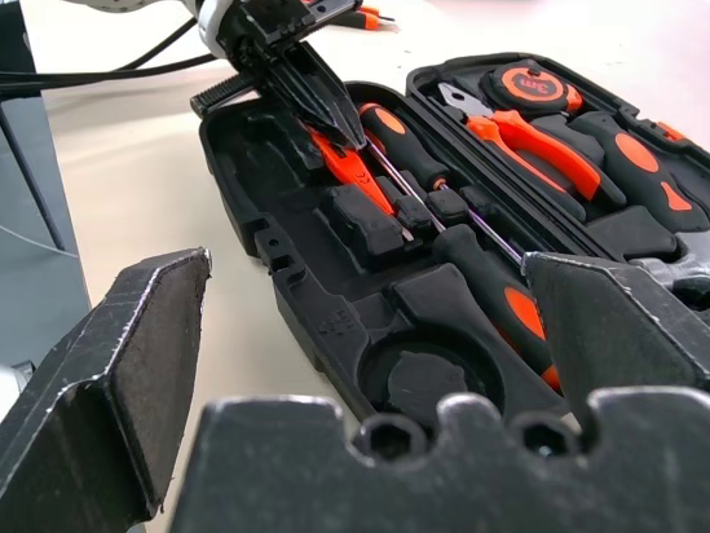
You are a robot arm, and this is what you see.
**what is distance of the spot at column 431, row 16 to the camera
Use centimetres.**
53 cm

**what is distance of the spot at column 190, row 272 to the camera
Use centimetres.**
9 cm

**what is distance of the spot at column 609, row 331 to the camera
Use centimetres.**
7 cm

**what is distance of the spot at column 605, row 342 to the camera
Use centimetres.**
8 cm

